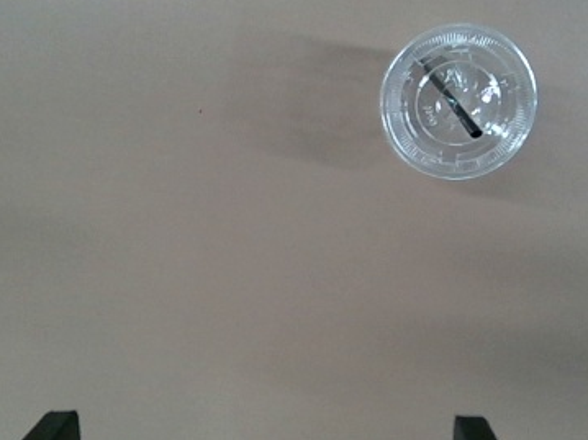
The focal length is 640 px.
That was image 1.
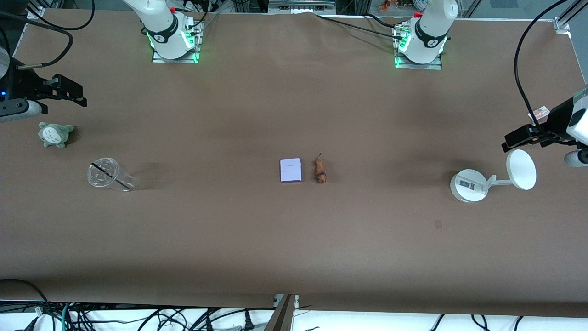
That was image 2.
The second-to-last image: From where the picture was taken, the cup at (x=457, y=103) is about 39.7 cm away.
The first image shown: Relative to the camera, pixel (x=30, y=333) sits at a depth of 62.1 cm.
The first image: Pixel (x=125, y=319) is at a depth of 60.9 cm.
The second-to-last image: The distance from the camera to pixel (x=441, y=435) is 61.5 cm.
